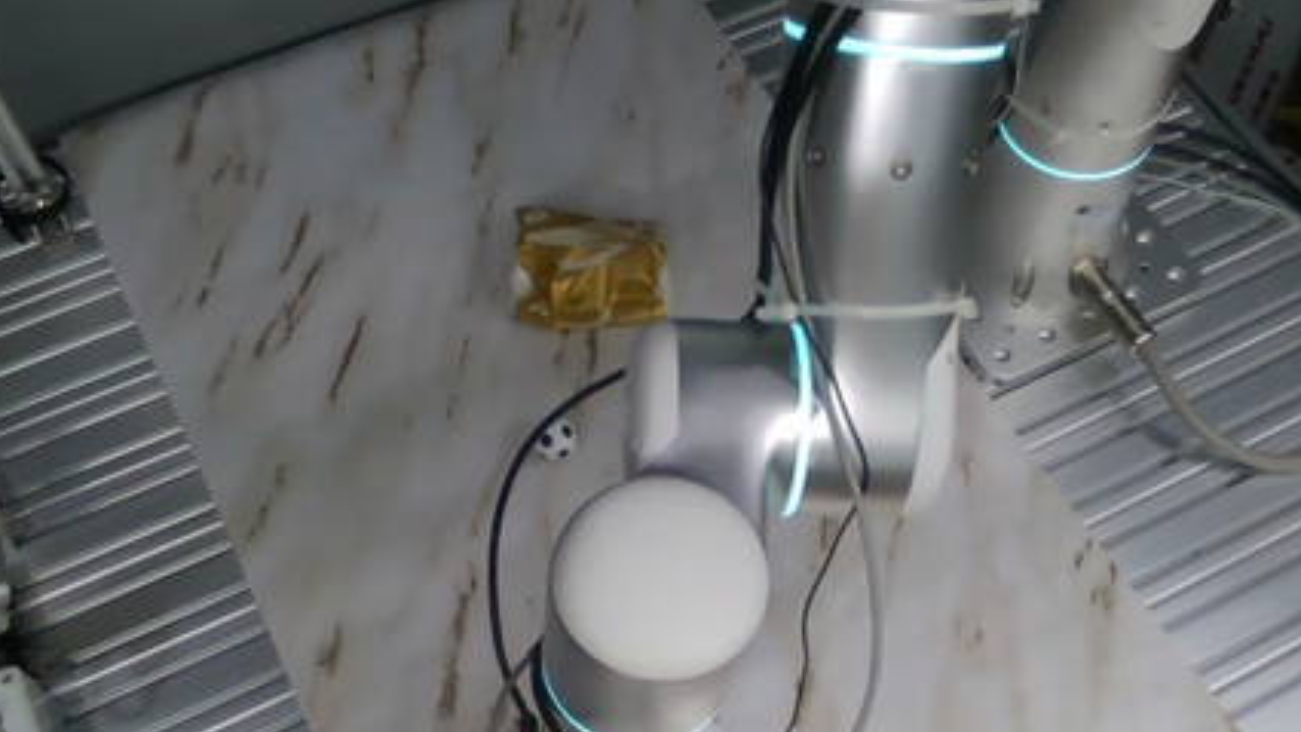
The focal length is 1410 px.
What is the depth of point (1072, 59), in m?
0.997
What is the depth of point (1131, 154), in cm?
108.7
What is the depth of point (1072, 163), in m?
1.075
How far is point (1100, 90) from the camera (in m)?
1.008
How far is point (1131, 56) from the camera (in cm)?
97.8
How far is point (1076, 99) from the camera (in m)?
1.021
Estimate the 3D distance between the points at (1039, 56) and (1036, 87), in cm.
2.4
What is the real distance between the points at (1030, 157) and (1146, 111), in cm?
9.2
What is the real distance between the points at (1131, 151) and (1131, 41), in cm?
12.8
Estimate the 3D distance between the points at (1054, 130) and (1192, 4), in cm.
13.8
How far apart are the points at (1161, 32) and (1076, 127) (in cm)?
10.2
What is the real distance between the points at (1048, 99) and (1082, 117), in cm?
2.8
